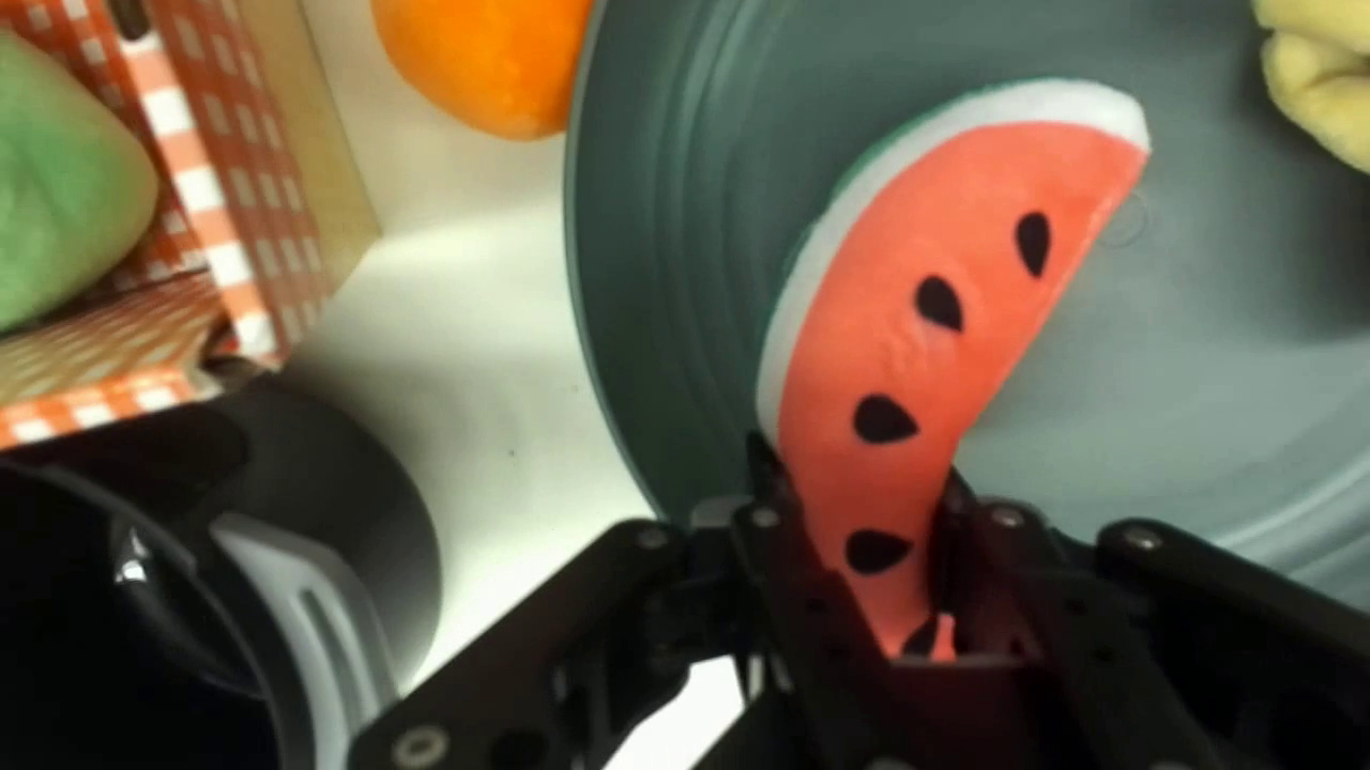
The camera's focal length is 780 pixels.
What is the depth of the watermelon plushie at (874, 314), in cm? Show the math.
Real size ≈ 4.3 cm
Edge pixels: (789, 277), (1008, 374)
Size in the image = sqrt((1008 - 789)^2 + (374 - 277)^2) = 240 px
Distance from the camera = focal length * real size / size in the image = 780 * 4.3 / 240 = 14.0 cm
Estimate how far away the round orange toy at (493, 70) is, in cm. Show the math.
Real size ≈ 3.6 cm
Edge pixels: (397, 70), (574, 70)
Size in the image = 574 - 397 = 177 px
Distance from the camera = focal length * real size / size in the image = 780 * 3.6 / 177 = 15.9 cm
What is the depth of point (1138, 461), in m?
0.204
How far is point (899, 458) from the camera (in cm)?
13.9
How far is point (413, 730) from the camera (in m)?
0.084
